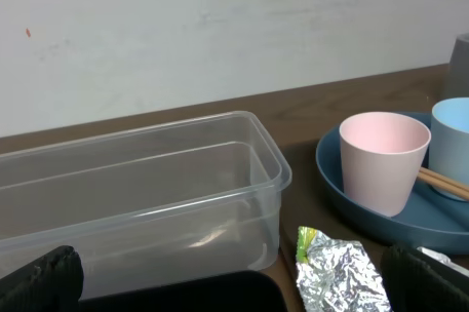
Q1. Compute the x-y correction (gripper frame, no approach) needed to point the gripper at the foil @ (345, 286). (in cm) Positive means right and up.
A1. +8.4, -12.5

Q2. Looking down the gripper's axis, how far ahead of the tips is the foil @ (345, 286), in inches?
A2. 3.9

